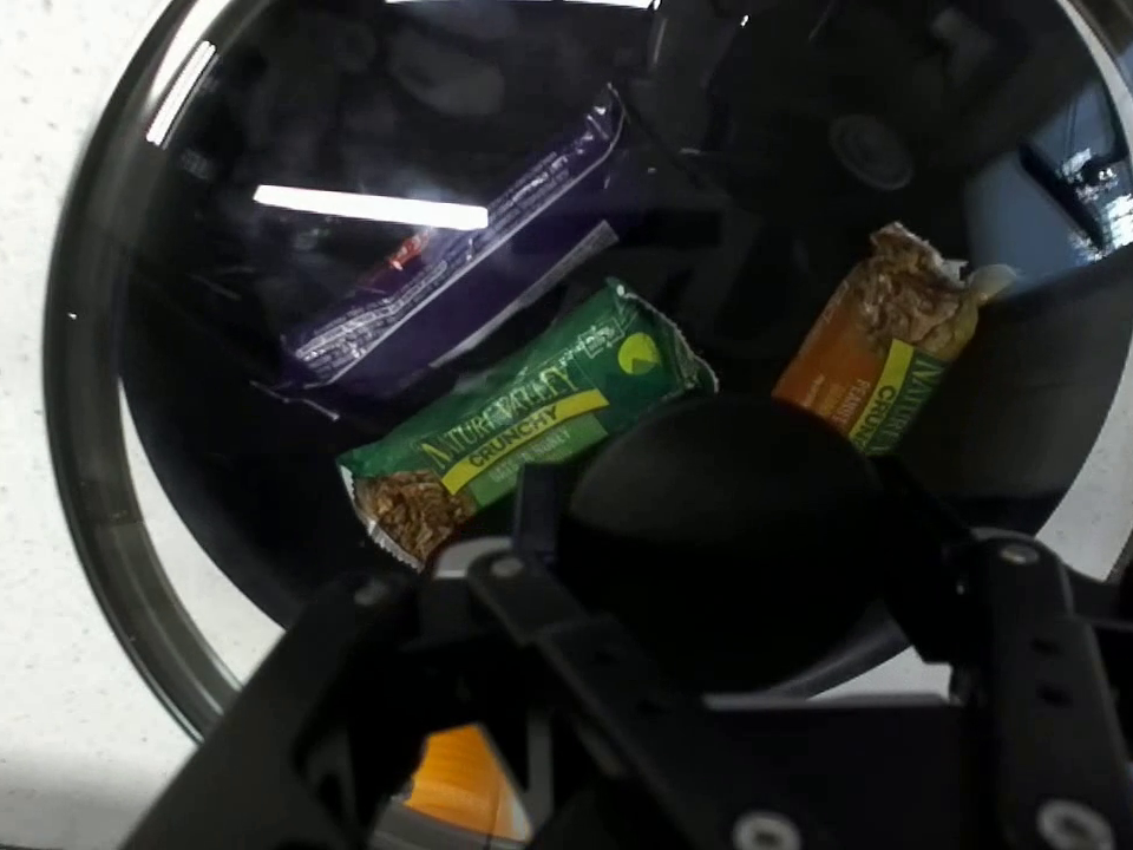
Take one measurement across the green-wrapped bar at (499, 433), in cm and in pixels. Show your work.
Physical span ≈ 12.9 cm
Endpoints: (359, 518), (675, 327)
Span in the image = √((675 − 359)² + (518 − 327)²) = 369 px
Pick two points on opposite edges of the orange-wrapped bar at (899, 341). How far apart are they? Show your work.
Physical span ≈ 4.2 cm
Endpoints: (832, 296), (944, 371)
Span in the image = √((944 − 832)² + (371 − 296)²) = 135 px
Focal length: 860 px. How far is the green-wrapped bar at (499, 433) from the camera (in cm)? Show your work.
Distance from the camera = focal length × physical span ÷ span in the image = 860 × 12.9 ÷ 369 = 30.1 cm
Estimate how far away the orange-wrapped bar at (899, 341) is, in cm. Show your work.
Distance from the camera = focal length × physical span ÷ span in the image = 860 × 4.2 ÷ 135 = 26.8 cm
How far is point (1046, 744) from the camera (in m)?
0.08
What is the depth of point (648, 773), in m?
0.08
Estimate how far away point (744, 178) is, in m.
0.26
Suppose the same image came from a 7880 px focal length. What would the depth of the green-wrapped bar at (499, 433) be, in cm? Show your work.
Distance from the camera = focal length × physical span ÷ span in the image = 7880 × 12.9 ÷ 369 = 275.5 cm
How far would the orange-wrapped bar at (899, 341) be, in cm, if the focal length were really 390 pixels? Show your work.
Distance from the camera = focal length × physical span ÷ span in the image = 390 × 4.2 ÷ 135 = 12.1 cm
